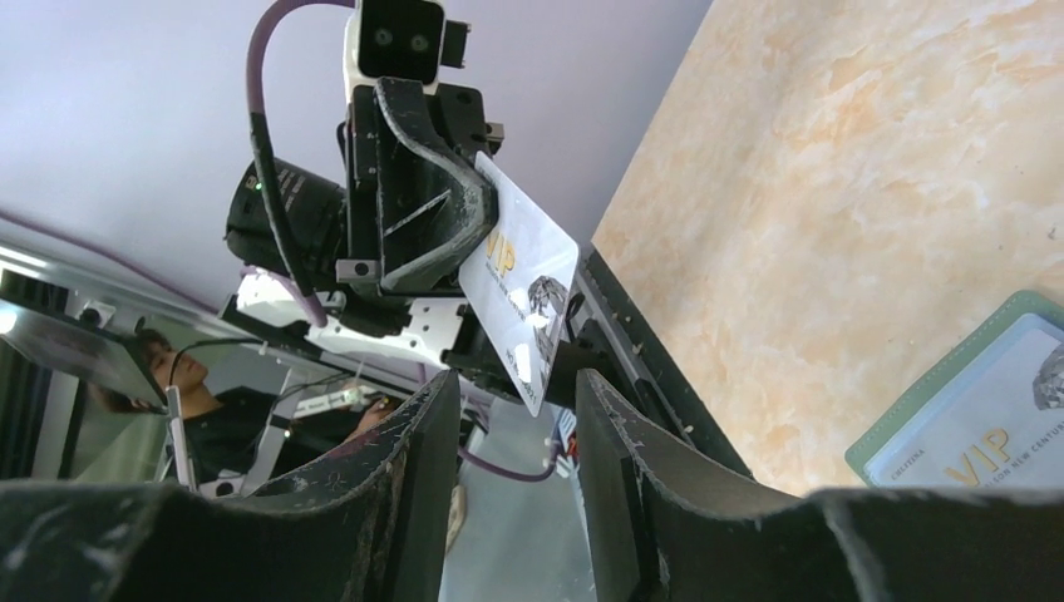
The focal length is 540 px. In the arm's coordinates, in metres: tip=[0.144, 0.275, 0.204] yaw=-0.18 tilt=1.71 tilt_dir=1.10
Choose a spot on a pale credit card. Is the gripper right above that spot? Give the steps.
Pale credit card: pixel (518, 270)
Going straight down, the gripper lands at: (531, 384)
Gap right in the image ≈ 0.016 m (measured in the arm's xy plane; from this camera angle, the point appears left of the landing spot)
Gap up in the image ≈ 0.028 m
Image right, in the arm's axes = (cos(yaw), sin(yaw)) = (cos(-0.18), sin(-0.18)) = (0.984, -0.179)
Image up, in the arm's axes = (-sin(yaw), cos(yaw)) = (0.179, 0.984)
Move = gap right × image right + gap up × image up = 0.016 × (0.984, -0.179) + 0.028 × (0.179, 0.984) = (0.021, 0.025) m
New position = tip + move = (0.144, 0.275) + (0.021, 0.025) = (0.165, 0.300) m
Distance to move = √(0.021² + 0.025²) = 0.033 m
Lined up (within 0.02 m)? 0.033 ≥ 0.02, so no
